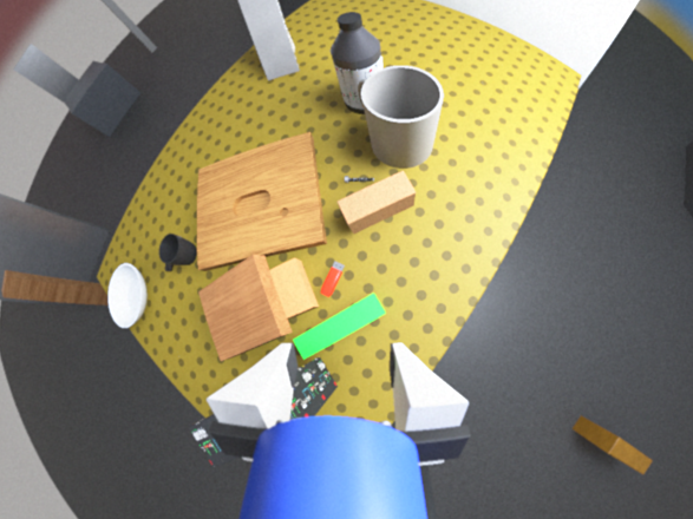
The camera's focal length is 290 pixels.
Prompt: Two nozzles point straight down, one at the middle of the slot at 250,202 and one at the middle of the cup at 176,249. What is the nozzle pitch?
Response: about 14.7cm

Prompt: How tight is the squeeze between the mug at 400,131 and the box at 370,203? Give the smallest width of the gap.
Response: about 2.8cm

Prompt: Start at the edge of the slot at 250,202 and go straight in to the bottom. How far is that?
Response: about 1.2cm

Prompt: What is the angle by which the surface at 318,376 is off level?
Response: about 90 deg

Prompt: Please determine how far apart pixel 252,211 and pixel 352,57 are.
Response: about 26.5cm

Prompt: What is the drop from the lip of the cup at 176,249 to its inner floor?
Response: about 4.5cm

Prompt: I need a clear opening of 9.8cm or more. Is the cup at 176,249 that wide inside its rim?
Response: no

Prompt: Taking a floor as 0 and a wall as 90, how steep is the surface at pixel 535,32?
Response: about 90 deg

